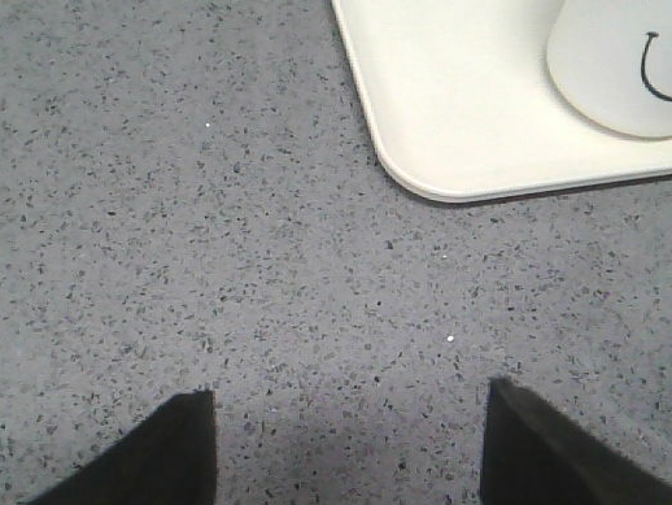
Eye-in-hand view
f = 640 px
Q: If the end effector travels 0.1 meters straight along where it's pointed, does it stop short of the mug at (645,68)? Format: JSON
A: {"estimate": true}
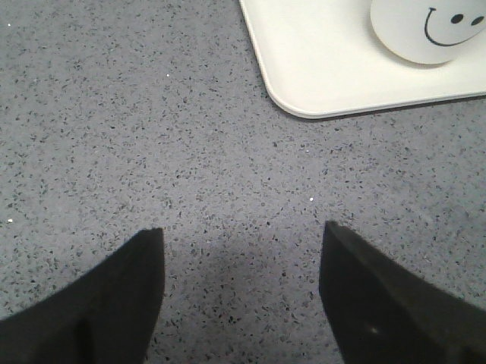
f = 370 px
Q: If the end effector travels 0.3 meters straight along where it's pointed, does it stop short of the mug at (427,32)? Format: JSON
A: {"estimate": false}
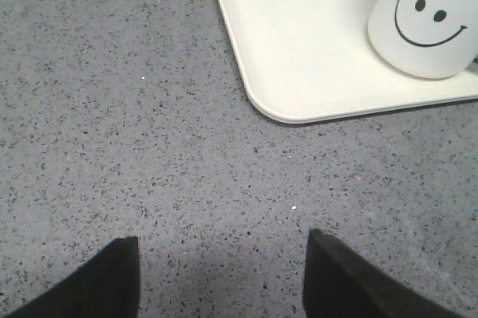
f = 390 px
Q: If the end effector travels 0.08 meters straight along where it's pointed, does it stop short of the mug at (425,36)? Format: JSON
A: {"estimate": true}
